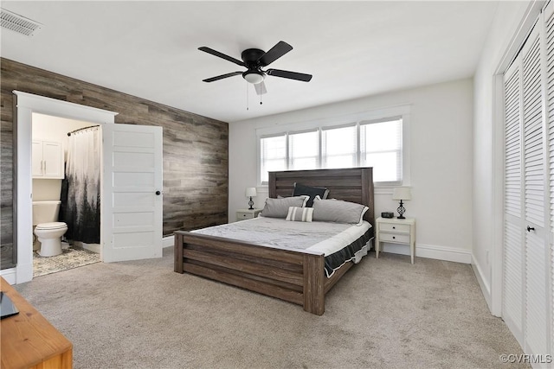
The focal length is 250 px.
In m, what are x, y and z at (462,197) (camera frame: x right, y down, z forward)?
(2.58, 0.18, 3.52)

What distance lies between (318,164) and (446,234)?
87.9 inches

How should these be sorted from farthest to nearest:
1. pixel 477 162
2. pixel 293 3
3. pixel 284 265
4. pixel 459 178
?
pixel 459 178
pixel 477 162
pixel 284 265
pixel 293 3

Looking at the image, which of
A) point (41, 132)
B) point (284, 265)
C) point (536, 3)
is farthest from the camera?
point (41, 132)

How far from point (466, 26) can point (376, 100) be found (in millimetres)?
1773

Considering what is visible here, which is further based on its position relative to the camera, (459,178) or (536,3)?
(459,178)

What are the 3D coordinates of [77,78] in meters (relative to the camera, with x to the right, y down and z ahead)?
(-2.69, -1.44, 3.42)

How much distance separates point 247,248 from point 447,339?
69.7 inches

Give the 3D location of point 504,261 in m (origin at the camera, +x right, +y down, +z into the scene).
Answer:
(1.84, 0.62, 2.05)

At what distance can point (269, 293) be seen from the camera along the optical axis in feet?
8.02

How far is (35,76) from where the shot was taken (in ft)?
10.1

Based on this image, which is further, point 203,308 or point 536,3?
point 203,308

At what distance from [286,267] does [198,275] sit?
1.22 metres

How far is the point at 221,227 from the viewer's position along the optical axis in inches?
137

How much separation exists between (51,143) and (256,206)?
3900 mm

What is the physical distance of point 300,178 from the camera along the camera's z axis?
471cm

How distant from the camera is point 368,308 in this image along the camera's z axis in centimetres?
225

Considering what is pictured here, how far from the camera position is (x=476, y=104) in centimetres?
313

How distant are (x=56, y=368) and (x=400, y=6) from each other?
3064 mm

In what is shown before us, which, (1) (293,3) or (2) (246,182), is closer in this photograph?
(1) (293,3)

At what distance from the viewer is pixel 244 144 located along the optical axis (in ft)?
18.4

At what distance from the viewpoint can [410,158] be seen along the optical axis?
3.86 m

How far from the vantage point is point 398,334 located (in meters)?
1.87
